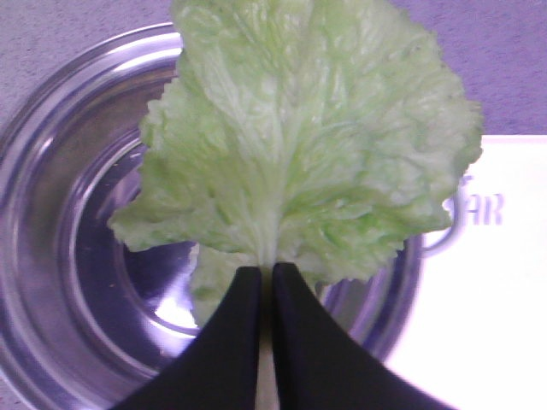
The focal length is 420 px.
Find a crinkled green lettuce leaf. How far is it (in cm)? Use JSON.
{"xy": [299, 137], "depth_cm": 12.8}
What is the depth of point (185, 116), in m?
0.127
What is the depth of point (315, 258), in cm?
13.3
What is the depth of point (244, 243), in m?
0.122
